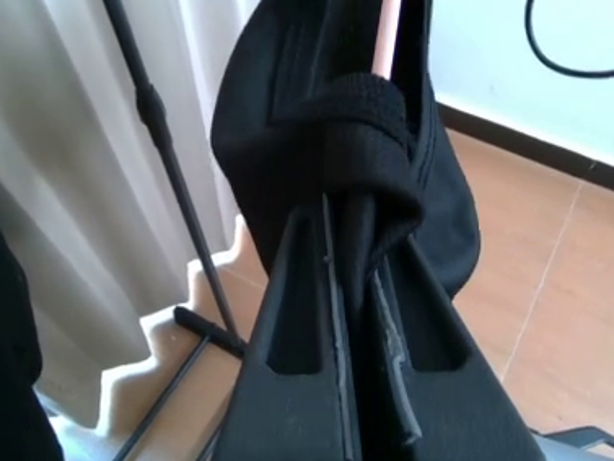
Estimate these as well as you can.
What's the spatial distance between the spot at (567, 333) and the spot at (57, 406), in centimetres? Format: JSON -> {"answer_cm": 120.6}
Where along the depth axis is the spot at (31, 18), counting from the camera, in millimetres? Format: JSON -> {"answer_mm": 694}
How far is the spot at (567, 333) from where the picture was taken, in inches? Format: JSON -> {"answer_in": 53.0}
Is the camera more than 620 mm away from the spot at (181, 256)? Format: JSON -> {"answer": true}
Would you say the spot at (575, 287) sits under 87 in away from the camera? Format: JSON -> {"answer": true}
